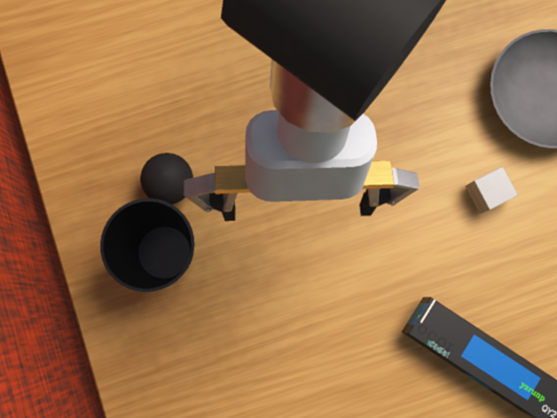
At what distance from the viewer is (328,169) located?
449 millimetres

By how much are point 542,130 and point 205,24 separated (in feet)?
1.34

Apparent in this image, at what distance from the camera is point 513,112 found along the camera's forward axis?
0.78 metres

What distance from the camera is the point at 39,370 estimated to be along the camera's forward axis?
0.66m

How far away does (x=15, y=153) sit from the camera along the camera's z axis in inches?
31.67

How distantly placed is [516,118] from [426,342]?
0.28 m

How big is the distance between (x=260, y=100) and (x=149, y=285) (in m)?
0.25

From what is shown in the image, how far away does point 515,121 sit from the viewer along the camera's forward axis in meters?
0.78

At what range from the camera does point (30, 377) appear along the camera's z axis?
0.63 meters

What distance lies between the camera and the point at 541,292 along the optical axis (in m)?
0.76

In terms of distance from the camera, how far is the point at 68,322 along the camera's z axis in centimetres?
79.6

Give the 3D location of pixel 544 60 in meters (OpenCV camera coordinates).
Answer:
(0.309, -0.172, 0.792)

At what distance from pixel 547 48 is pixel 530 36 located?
1.17 inches

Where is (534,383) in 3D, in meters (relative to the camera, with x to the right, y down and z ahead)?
(0.267, 0.182, 0.712)

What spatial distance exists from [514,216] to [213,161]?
348mm

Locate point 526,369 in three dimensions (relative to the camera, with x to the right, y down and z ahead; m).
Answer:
(0.260, 0.168, 0.714)

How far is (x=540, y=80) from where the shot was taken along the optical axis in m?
0.79

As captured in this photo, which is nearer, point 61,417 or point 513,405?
point 61,417

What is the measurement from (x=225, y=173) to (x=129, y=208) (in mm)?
198
